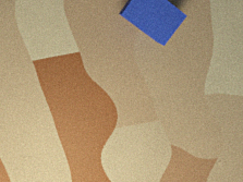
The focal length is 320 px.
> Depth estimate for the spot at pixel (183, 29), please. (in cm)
Somewhere near 33.3 cm.
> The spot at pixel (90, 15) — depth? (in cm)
Somewhere near 32.1 cm.
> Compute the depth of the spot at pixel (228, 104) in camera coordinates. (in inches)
Estimated at 14.0 in.
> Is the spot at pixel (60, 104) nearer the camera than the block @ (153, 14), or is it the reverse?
The block @ (153, 14) is closer to the camera.
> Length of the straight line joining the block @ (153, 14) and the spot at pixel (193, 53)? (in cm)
The distance is about 7.1 cm.
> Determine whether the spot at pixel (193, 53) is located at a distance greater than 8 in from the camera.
Yes
